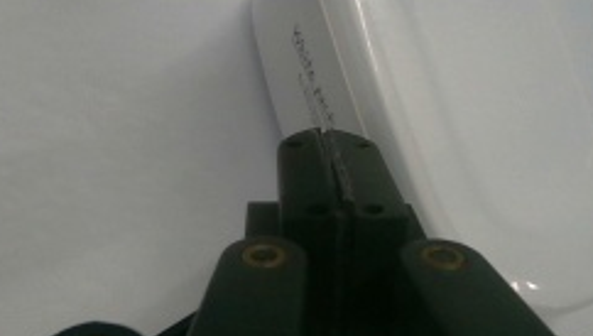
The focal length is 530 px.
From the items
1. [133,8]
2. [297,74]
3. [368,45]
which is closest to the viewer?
[368,45]

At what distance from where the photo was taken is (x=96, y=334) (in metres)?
0.063

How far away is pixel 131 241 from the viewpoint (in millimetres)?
136

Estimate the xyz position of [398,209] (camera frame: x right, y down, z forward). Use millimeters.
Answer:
(16, 7, 85)

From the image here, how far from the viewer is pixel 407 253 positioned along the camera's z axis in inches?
3.08

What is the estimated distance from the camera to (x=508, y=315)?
66 mm

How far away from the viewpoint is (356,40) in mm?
102

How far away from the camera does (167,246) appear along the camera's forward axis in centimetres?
13.8

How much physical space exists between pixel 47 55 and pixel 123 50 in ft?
0.063

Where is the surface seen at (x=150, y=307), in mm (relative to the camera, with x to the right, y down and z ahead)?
(-37, 36, 133)

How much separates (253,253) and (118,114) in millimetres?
80

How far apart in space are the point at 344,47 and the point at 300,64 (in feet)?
0.076

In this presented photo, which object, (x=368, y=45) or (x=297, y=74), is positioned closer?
(x=368, y=45)

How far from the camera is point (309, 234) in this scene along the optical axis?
84mm

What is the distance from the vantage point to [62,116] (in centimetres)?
13.7

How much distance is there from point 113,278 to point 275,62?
71 millimetres

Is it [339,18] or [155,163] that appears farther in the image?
[155,163]
